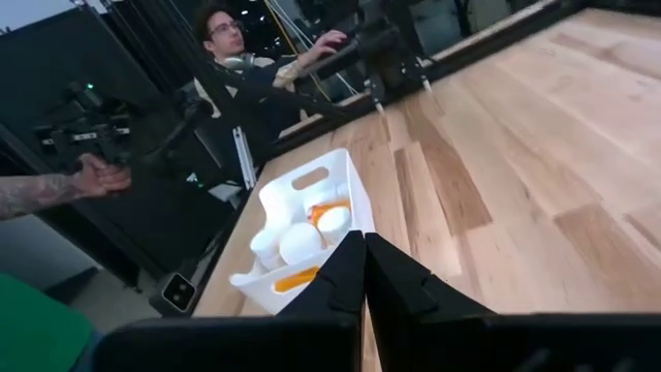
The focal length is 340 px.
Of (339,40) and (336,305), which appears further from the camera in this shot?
(339,40)

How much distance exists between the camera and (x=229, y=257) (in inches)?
21.43

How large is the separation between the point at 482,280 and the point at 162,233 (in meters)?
2.81

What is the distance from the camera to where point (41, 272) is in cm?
326.9

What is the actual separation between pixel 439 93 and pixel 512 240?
418 millimetres

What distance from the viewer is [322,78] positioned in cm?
127.1

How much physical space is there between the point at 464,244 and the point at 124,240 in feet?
9.31

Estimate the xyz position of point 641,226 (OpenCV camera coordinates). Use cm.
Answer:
(23.6, 3.1, 25.5)

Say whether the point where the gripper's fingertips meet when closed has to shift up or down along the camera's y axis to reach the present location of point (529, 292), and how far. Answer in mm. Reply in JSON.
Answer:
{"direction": "down", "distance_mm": 64}

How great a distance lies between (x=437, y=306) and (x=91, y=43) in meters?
2.99

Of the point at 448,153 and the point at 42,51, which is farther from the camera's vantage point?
the point at 42,51

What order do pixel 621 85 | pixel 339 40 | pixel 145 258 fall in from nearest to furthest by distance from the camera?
pixel 621 85 → pixel 339 40 → pixel 145 258

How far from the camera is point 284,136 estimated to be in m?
0.86

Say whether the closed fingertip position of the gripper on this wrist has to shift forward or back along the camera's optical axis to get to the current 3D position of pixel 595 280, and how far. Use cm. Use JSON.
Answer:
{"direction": "forward", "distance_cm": 13.2}

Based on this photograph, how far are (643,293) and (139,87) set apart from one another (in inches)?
114.29

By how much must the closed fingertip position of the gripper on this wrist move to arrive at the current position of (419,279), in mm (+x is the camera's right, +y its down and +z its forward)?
(7, 1, -37)

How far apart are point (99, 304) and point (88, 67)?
2019mm

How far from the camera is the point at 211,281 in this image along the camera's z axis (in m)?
0.51

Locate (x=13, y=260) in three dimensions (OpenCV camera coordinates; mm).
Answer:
(-3072, 703, 3154)

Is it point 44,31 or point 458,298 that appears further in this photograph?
point 44,31

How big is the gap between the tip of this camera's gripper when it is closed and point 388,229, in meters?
0.30

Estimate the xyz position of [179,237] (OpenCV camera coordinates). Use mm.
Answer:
(-1276, 407, 2707)

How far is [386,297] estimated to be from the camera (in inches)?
2.97

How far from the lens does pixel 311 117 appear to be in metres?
0.94

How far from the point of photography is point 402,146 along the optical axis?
0.56 m

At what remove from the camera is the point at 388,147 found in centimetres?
57.5

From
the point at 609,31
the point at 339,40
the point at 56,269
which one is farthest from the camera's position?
the point at 56,269
